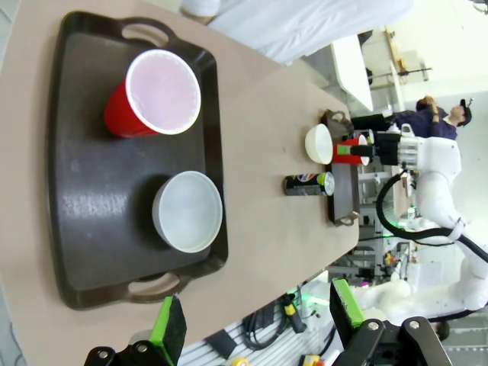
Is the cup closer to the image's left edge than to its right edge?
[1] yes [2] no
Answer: 1
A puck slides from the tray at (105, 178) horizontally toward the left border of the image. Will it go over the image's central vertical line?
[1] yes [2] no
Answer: 2
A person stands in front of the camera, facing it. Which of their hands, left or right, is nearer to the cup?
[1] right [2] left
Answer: 1
